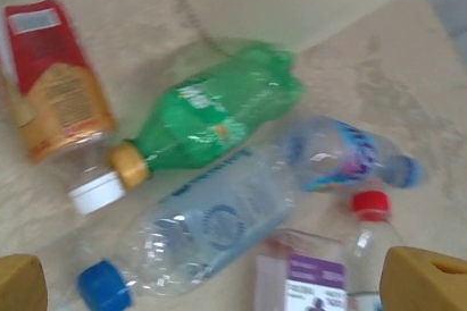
How far does the hand need to go straight ahead to be even with the green bottle @ (216, 111) in centimetres? -> 20.2 cm.
The gripper needs to line up with the green bottle @ (216, 111); what side-to-side move does that take in centimetres? -> 0.5 cm right.
